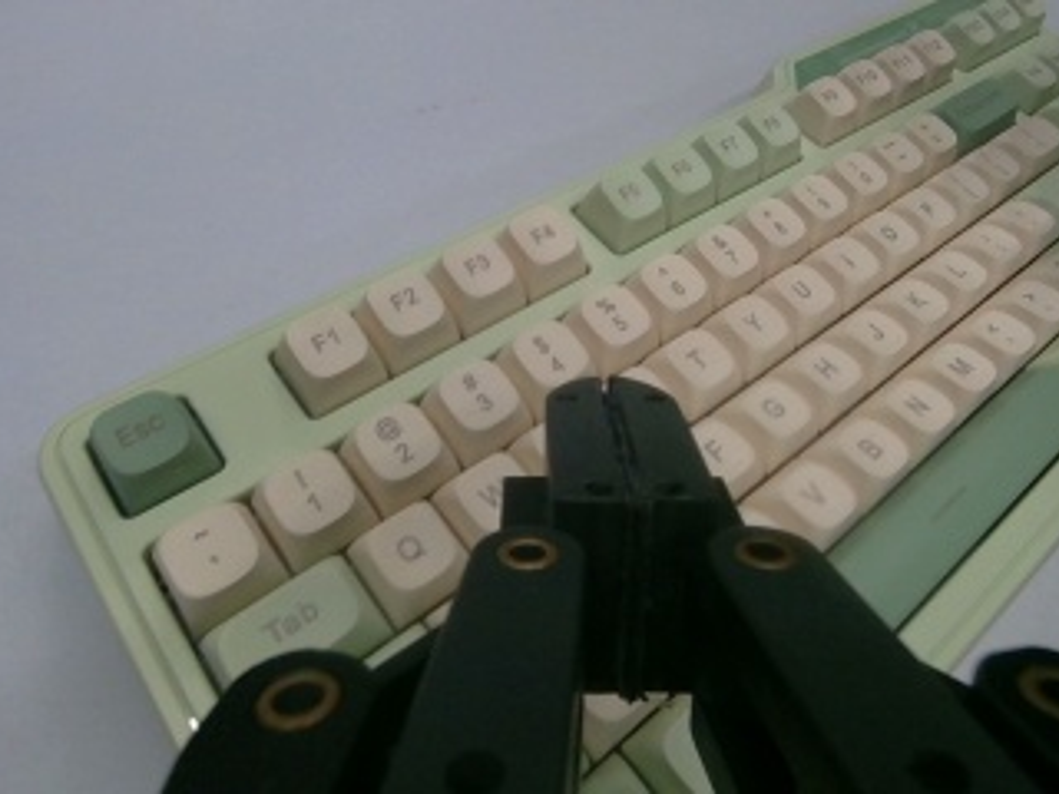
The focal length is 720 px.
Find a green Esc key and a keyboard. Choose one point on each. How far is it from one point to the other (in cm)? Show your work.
Green Esc key: pixel (150, 444), depth ≈ 13.0 cm
Keyboard: pixel (918, 306), depth ≈ 17.9 cm
Gap across the image ≈ 16.9 cm
Depth gap = 17.9 − 13.0 = 4.9 cm
Total distance = √(gap across the image² + depth gap²) = √(16.9² + 4.9²) = 17.6 cm
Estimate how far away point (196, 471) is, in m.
0.135
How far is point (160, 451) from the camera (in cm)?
13.0
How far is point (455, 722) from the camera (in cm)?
5.1
